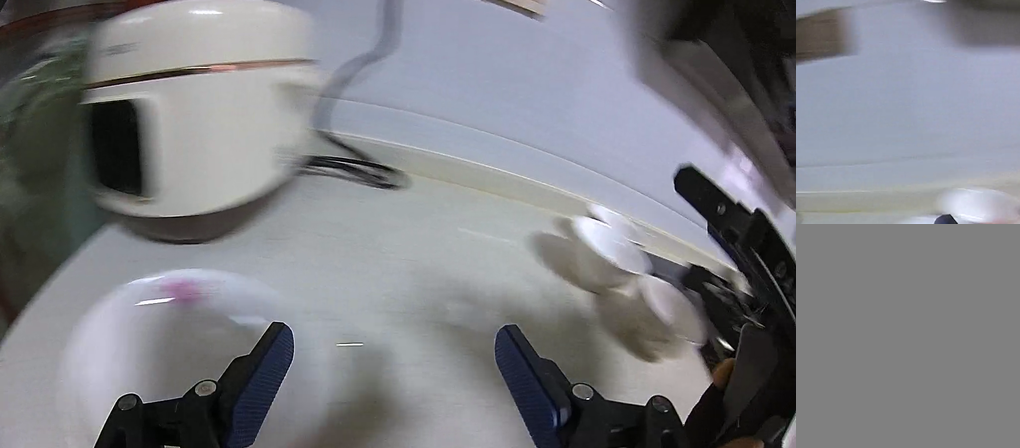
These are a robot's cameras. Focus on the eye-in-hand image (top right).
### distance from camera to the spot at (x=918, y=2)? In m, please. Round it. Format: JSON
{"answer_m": 0.47}

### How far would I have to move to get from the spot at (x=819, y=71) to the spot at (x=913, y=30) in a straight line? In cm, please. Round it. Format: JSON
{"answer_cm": 21}

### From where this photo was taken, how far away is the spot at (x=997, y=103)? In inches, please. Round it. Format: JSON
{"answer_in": 19}

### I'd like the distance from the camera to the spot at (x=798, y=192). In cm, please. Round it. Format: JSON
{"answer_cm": 48}

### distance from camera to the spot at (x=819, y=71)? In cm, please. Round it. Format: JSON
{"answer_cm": 47}

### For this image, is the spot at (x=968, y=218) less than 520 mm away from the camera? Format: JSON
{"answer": true}

